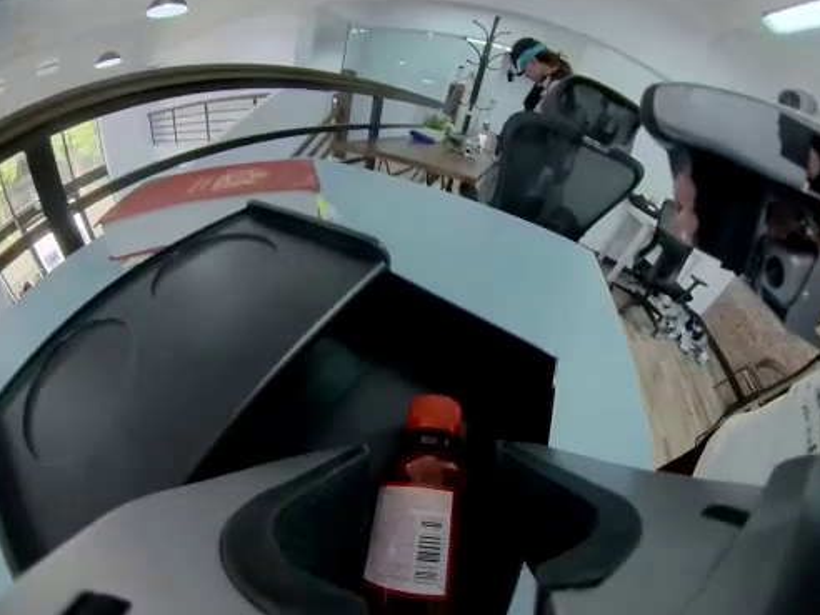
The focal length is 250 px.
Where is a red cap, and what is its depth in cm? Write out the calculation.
Location: (434, 415)
Edges: (408, 411), (463, 417)
Span in pixels = sqrt((463 - 408)^2 + (417 - 411)^2) = 55 px
Actual span: about 2.8 cm
Depth = focal length * actual span / span in pixels = 250 * 2.8 / 55 = 12.7 cm
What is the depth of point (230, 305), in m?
0.112
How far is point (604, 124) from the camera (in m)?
0.531
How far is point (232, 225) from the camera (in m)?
0.152
